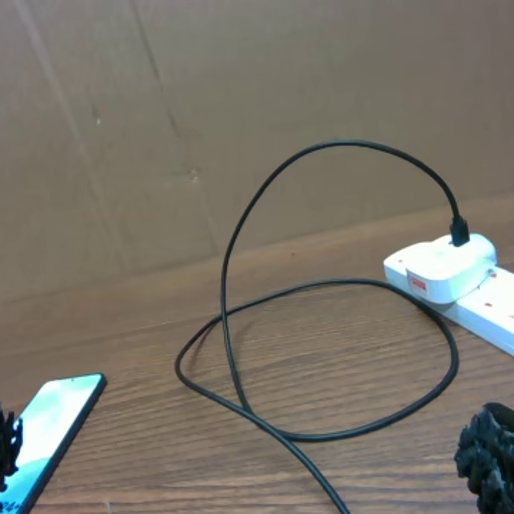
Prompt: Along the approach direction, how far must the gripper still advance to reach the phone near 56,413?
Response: 25.5 cm

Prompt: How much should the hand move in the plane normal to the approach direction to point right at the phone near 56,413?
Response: Left: 18.1 cm, down: 24.0 cm

